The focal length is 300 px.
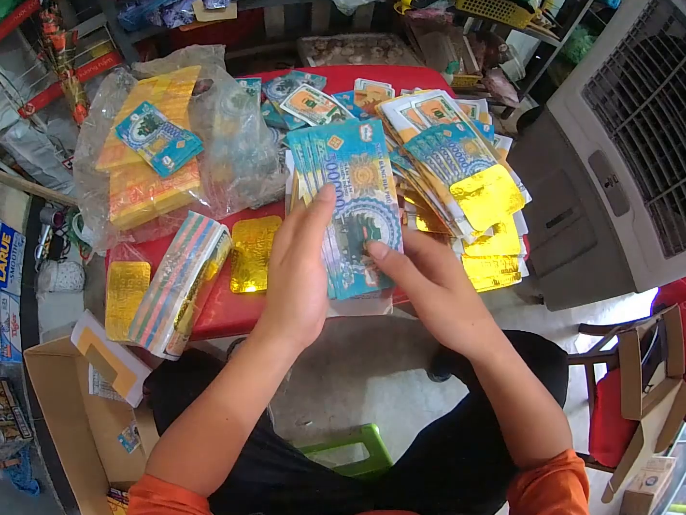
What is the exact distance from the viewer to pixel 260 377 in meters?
0.22

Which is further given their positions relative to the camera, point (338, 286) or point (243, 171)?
point (243, 171)

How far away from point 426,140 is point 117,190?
0.40m

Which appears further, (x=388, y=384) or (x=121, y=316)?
(x=388, y=384)

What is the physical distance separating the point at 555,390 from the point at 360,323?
530 mm

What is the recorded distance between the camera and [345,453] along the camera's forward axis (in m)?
0.70

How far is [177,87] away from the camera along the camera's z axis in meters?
0.35

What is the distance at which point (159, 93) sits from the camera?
1.118 ft

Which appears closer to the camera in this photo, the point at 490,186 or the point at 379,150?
the point at 379,150

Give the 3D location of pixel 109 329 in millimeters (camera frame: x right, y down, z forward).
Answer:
(-289, 87, 279)

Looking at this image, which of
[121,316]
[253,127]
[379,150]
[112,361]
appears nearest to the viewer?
[379,150]

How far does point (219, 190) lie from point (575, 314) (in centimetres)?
128.2

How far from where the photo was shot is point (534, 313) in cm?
89.0

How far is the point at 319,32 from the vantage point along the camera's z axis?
963mm

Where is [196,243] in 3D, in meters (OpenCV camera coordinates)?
(-0.149, -0.015, 0.279)

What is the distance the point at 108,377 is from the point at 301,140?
602 mm

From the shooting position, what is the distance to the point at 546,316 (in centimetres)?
89.9

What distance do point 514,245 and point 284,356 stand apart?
12.98 inches

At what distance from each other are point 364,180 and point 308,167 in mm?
47

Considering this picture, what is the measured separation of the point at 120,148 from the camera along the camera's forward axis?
0.30 metres

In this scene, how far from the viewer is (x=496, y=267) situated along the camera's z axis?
360mm

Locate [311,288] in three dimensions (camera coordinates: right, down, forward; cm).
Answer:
(-2.3, 2.3, 21.7)

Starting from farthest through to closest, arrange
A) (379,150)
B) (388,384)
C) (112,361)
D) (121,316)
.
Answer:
(388,384)
(112,361)
(121,316)
(379,150)
